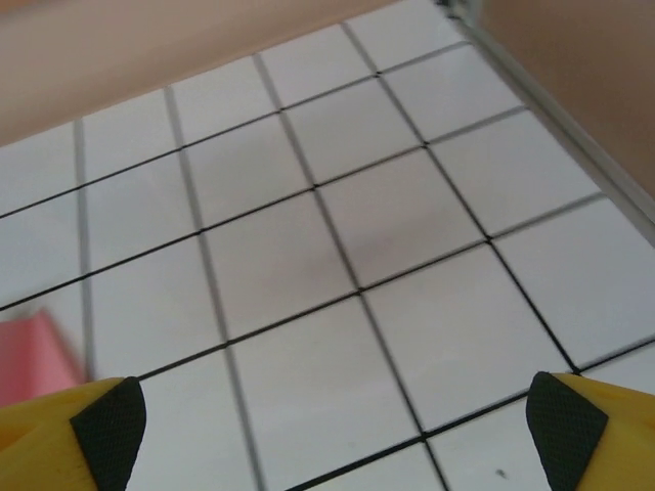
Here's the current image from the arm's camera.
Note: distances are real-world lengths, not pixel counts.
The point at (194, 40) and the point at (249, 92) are 8.7 centimetres apart.
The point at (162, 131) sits 39.4 centimetres from the camera.
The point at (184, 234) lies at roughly 33.1 centimetres from the camera.
